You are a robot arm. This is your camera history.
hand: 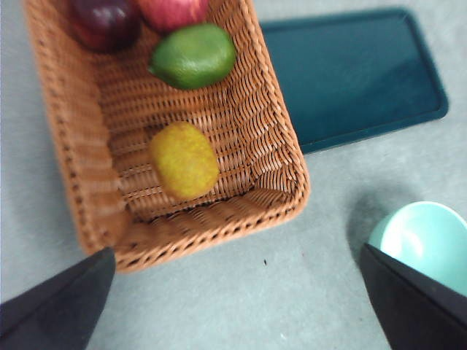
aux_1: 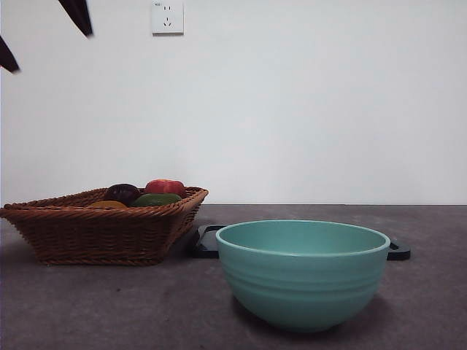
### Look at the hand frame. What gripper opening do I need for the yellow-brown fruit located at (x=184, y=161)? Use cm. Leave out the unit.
5.3

